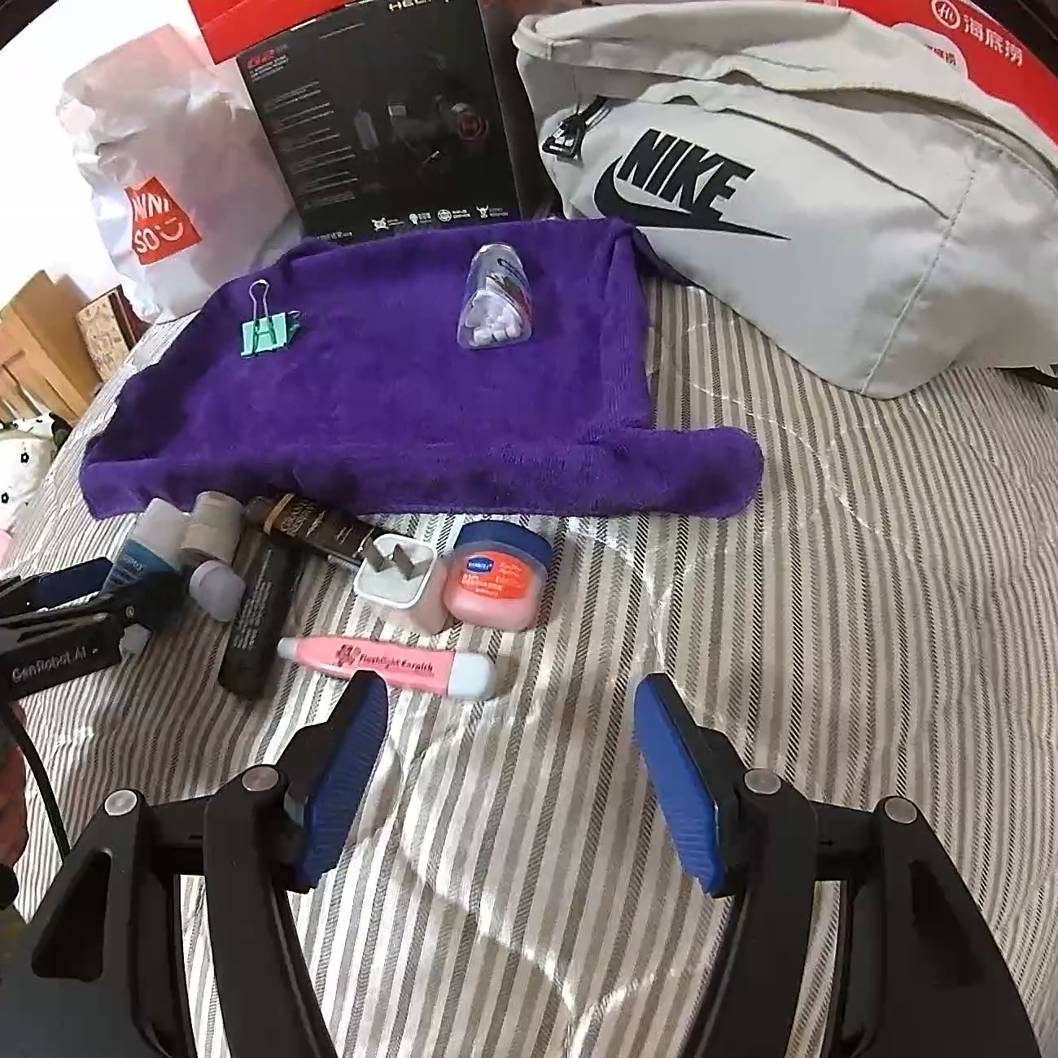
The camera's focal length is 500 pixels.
> Is the round pink jar more than 20mm in width?
A: No
B: Yes
B
> Between the Nike bag at x=819, y=229 and the striped bed cover at x=919, y=618, what's the distance?
A: 752mm
B: 174mm
C: 362mm
B
> Camera distance of the round pink jar?
A: 23mm
B: 88mm
C: 45mm
D: 173mm
D
